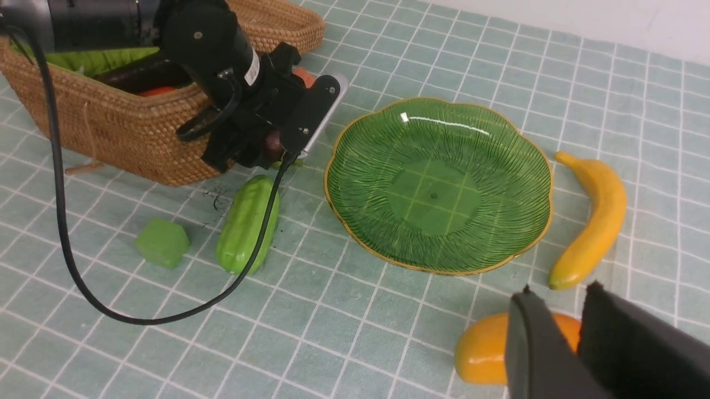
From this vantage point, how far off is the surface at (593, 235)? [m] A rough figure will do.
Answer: around 0.52 metres
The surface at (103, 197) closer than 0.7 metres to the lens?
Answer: yes
